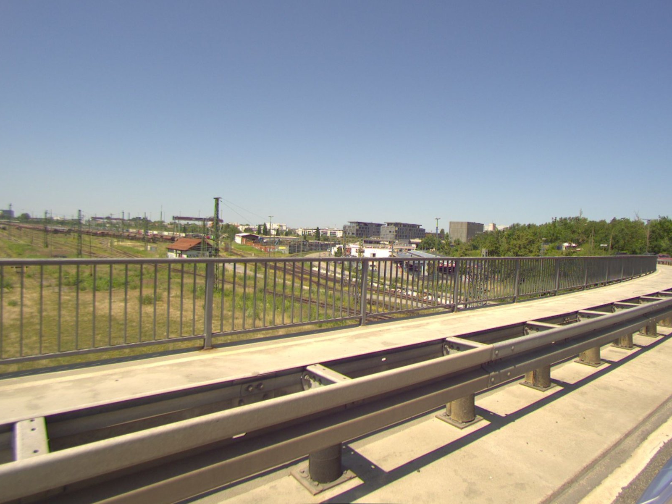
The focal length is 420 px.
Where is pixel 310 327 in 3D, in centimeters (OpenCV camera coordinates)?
(-257, 733, 4225)

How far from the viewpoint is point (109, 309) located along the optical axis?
48.4 m

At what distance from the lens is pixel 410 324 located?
46518mm

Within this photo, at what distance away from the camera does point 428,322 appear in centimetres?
4992

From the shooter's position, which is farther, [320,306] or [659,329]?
[320,306]

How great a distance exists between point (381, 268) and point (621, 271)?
519 inches

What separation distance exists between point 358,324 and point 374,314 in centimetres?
1177

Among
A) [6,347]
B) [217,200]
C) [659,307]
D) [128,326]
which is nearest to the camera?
[659,307]

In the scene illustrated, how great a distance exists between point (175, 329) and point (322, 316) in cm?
1425

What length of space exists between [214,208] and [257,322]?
2428 centimetres

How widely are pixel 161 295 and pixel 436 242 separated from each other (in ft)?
122

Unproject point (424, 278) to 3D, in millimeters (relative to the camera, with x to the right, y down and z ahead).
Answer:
(1520, 429, 7048)

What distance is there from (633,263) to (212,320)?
1532 inches

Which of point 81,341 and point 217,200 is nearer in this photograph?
point 81,341

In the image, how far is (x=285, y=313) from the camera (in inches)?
1924

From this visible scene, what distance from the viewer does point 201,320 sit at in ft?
146

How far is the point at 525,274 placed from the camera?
9.43 meters

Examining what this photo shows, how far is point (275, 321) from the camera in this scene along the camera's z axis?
147 feet

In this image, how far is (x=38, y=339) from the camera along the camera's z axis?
116 feet

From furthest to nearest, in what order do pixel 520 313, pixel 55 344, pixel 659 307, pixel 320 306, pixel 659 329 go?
pixel 320 306 → pixel 55 344 → pixel 520 313 → pixel 659 329 → pixel 659 307

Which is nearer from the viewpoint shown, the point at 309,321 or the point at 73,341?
the point at 73,341

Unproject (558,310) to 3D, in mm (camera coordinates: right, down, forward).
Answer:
(4510, 1142, 8264)

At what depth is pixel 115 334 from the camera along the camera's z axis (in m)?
37.7
